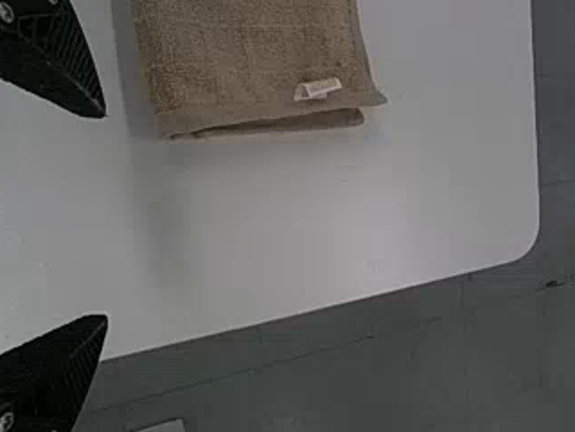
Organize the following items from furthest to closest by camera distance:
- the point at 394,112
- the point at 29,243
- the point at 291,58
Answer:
the point at 394,112
the point at 291,58
the point at 29,243

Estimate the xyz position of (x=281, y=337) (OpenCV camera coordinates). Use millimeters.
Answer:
(-21, 360, 1162)

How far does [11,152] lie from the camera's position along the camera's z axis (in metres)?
0.217

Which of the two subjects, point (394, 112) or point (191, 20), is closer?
point (191, 20)

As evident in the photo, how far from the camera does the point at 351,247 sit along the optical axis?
31.6cm

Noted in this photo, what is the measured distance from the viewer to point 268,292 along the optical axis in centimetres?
28.9

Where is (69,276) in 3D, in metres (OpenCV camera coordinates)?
(-0.137, 0.038, 0.234)

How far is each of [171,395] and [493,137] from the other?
1.001 metres

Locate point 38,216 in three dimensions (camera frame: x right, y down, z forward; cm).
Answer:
(-15.1, 0.1, 22.5)

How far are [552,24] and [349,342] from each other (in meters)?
1.498

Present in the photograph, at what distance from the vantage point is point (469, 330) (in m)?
1.515

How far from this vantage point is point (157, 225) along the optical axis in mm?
255

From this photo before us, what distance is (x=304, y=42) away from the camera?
0.269 meters

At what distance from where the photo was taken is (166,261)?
25.8 cm

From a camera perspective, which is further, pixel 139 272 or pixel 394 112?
pixel 394 112

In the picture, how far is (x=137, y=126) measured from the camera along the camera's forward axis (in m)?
0.246

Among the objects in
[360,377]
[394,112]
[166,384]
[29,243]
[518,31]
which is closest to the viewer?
[29,243]

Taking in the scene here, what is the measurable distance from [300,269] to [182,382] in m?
0.903

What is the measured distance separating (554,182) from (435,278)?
1653 millimetres

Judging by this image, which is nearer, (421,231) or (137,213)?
(137,213)

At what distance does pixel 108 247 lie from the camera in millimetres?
243

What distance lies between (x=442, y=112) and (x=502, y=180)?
0.307ft

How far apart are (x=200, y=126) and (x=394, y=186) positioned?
0.173 meters
